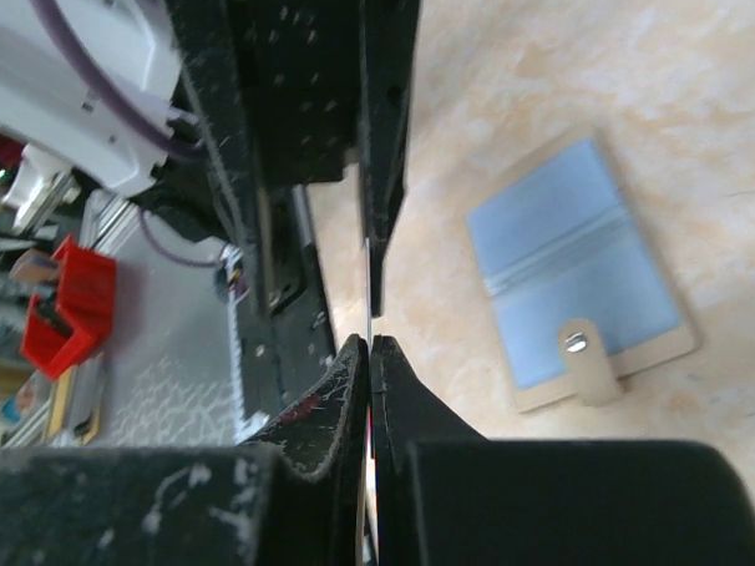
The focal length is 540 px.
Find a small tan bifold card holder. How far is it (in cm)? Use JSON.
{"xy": [581, 291], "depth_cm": 30.7}
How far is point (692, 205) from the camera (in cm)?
28.4
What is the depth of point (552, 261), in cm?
32.5
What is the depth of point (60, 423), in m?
0.66
